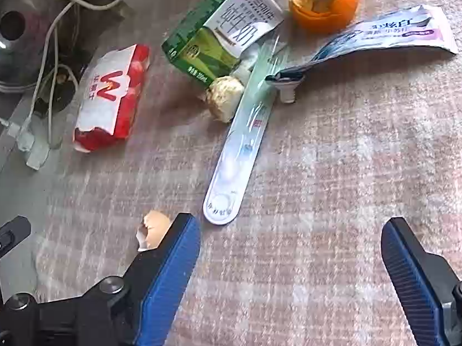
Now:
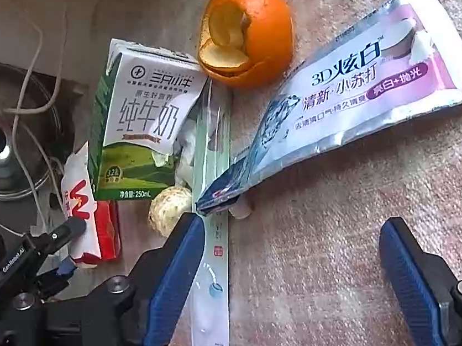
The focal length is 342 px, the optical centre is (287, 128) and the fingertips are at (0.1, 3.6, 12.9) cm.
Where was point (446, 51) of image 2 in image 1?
[443, 30]
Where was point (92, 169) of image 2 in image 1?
[177, 41]
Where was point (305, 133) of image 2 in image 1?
[367, 41]
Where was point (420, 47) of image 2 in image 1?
[431, 24]
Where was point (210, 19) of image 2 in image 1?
out of view
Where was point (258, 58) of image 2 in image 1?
[336, 12]
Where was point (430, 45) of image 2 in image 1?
[436, 25]
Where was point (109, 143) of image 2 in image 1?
[206, 26]
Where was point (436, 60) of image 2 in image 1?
[438, 30]
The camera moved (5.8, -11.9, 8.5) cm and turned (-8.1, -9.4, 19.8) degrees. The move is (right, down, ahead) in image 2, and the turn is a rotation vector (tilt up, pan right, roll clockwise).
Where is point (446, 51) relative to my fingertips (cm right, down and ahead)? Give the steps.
In image 1: (443, 30)
Lens distortion: too large to triangulate
Estimated depth ≈ 11.5 cm
Right of the camera ≈ 5.9 cm
Down from the camera ≈ -2.9 cm
Offset = (right, down, depth) - fingertips = (5.9, -2.9, 11.5) - (0.1, 3.6, 12.9) = (5.8, -6.5, -1.4) cm
Is that point where the fingertips would close? no
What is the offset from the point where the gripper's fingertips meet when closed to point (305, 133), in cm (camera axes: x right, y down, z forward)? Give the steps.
In image 1: (367, 41)
Lens distortion: small
Without the rotation = (367, 41) rotated by (8.1, 9.4, -19.8) degrees = (387, -53)
Shift in y = -53 - 133 = -186 px
Pixels from centre = -53 - 128 = -181 px
Depth = (focal length * move down - pixels from centre * move ahead) / shift = (342 * (-11.9) - (-181) * 8.5) / (-186) = (-4069.8 - (-1538.5)) / (-186) = -2531.3 / (-186) = 13.6 cm
Right of the camera = (x - centre x) * depth / focal length = (305 - 287) * 13.6 / 342 = 0.7 cm
Down from the camera = (y - centre y) * depth / focal length = (133 - 128) * 13.6 / 342 = 0.2 cm
Offset = (right, down, depth) - fingertips = (0.7, 0.2, 13.6) - (0.1, 3.6, 12.9) = (0.6, -3.4, 0.7) cm
Is that point where the fingertips would close? no
